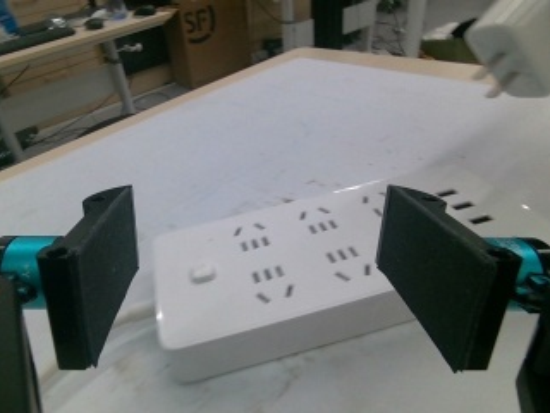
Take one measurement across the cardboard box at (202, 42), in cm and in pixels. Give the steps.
Actual span ≈ 56.4 cm
Opposite edges: (170, 45), (249, 39)
Apparent span = sqrt((249 - 170)^2 + (45 - 39)^2) = 79 px
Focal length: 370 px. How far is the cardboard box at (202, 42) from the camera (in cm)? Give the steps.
Depth = focal length * actual span / apparent span = 370 * 56.4 / 79 = 264.2 cm
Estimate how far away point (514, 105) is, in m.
0.372
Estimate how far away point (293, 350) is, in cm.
18.8
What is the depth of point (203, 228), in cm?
23.7
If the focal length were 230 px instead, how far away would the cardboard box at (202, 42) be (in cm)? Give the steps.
Depth = focal length * actual span / apparent span = 230 * 56.4 / 79 = 164.2 cm
